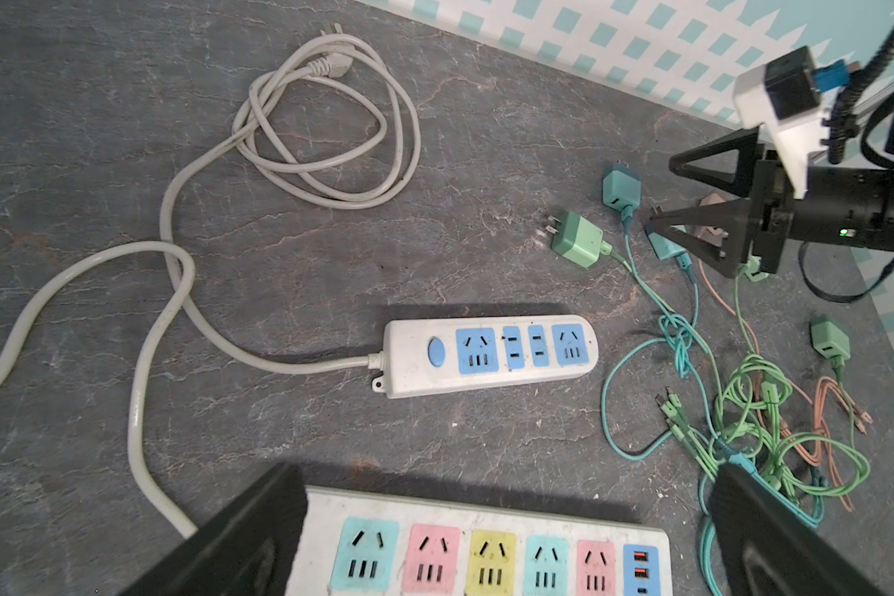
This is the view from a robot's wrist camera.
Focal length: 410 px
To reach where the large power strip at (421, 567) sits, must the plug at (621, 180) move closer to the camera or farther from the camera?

closer

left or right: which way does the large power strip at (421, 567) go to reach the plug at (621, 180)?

right

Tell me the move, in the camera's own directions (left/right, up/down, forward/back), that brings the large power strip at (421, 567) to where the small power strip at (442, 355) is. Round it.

0.00 m right, 0.11 m up, 0.06 m forward

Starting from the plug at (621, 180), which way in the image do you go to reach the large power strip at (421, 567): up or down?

down

